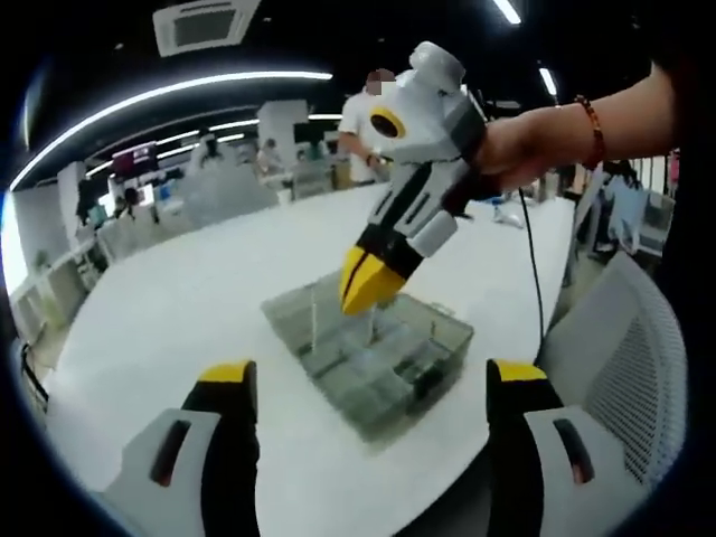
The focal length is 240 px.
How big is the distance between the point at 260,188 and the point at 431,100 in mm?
1263

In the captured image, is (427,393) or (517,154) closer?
(517,154)

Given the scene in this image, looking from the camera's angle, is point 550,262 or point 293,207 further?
point 293,207

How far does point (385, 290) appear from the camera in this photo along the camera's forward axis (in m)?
0.16

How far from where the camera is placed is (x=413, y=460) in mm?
154

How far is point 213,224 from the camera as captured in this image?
974mm

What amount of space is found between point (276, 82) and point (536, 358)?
17.330ft

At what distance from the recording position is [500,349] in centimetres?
26.1

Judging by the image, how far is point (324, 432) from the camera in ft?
0.61

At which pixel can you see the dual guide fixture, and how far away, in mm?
[369,349], 232 mm

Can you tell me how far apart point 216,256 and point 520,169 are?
28.27 inches

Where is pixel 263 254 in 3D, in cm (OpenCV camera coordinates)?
(-27.3, -1.8, 58.1)

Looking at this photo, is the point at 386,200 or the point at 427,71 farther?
the point at 386,200

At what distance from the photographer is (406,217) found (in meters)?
0.15

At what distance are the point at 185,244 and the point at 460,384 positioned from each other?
0.99m

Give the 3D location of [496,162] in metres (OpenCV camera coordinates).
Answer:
(0.098, -0.075, 0.151)

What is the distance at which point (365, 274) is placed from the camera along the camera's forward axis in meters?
0.16

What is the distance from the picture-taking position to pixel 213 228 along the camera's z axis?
884mm

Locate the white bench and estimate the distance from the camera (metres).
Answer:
[190, 302], 0.388 metres
